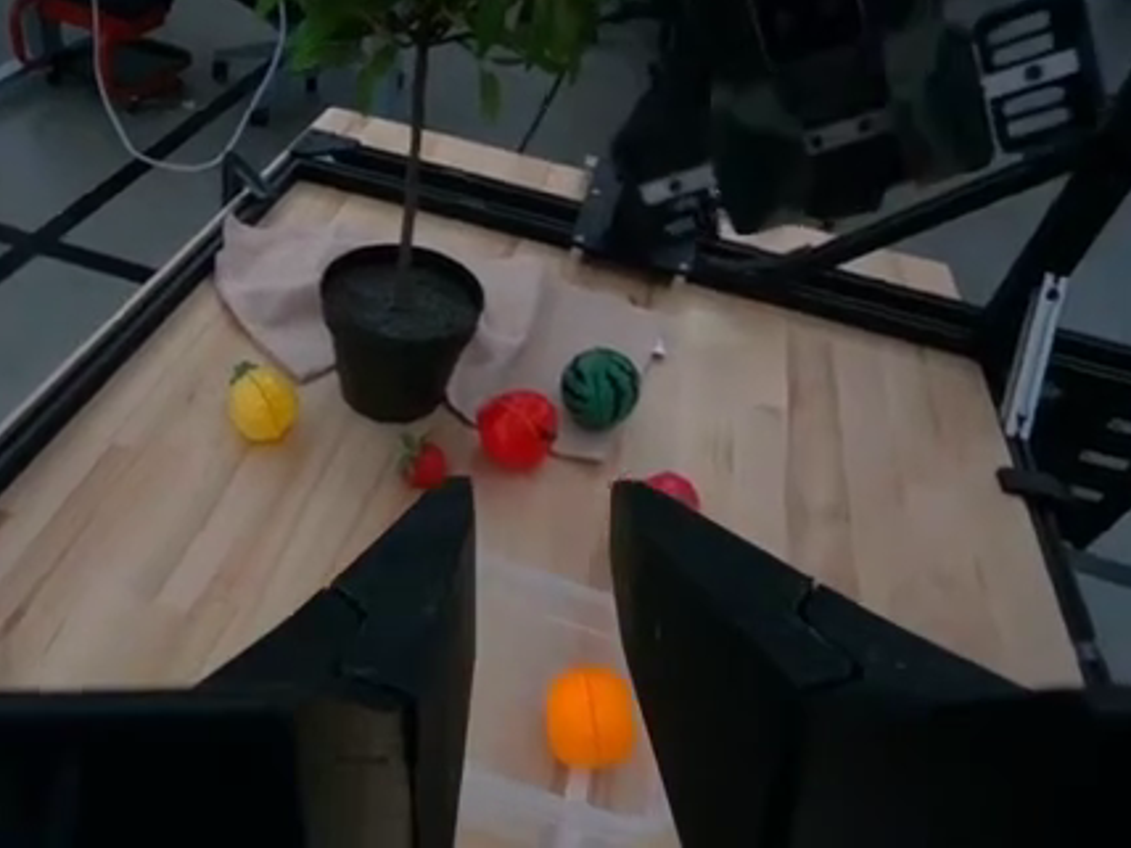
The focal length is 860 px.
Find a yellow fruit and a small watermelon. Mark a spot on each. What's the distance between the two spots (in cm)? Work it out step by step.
Yellow fruit: pixel (265, 400), depth: about 60.8 cm
Small watermelon: pixel (601, 387), depth: about 65.0 cm
Difference across the image: about 24.5 cm
Depth difference = 65.0 - 60.8 = 4.2 cm
Straight-line distance = sqrt(difference across the image^2 + depth difference^2) = sqrt(24.5^2 + 4.2^2) = 24.9 cm
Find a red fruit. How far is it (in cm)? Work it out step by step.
Pixel: (516, 426)
Opposite edges: (516, 389), (516, 471)
Span in pixels = 471 - 389 = 82 px
Physical span: about 5.9 cm
Distance = focal length * physical span / span in pixels = 860 * 5.9 / 82 = 61.9 cm
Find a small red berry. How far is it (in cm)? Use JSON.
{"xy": [426, 458], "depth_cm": 60.6}
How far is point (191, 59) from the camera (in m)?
2.868
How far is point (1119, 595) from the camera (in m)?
1.797
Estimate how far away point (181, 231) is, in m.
2.268
